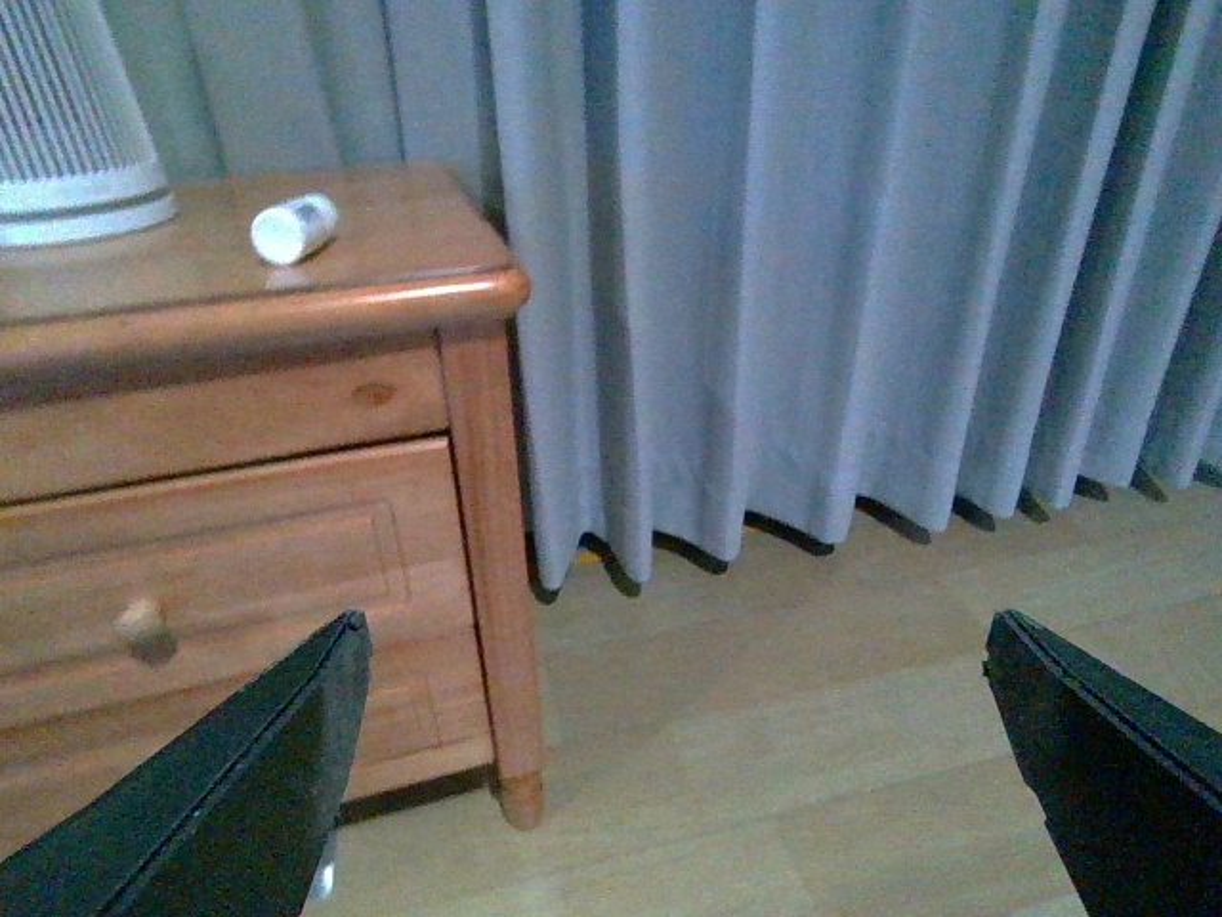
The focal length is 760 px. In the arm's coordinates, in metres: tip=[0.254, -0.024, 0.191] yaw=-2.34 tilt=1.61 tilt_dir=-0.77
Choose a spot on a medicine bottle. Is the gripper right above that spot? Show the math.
Medicine bottle: pixel (296, 228)
Going straight down, the gripper lands: below the picture
Offset right in the picture: about -0.185 m
Offset up in the picture: about 0.355 m
Picture right, in the arm's axes = (cos(yaw), sin(yaw)) = (cos(-2.34), sin(-2.34)) = (-0.696, -0.718)
Picture up, in the arm's axes = (-sin(yaw), cos(yaw)) = (0.718, -0.696)
Move = offset right * picture right + offset up * picture up = -0.185 * (-0.696, -0.718) + 0.355 * (0.718, -0.696) = (0.384, -0.114) m
New position = tip + move = (0.254, -0.024) + (0.384, -0.114) = (0.638, -0.138) m
Distance to move = sqrt(0.384^2 + (-0.114)^2) = 0.401 m
Lined up (within 0.02 m)? 0.401 >= 0.02, so no
